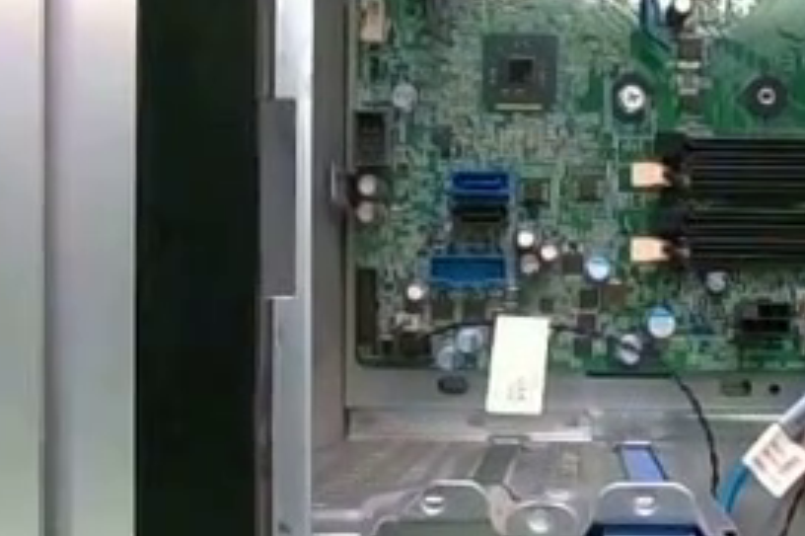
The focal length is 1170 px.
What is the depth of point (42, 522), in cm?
36.1
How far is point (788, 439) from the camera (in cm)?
29.2
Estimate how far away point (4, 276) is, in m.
0.361
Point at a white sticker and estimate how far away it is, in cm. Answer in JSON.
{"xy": [519, 344], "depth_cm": 28.4}
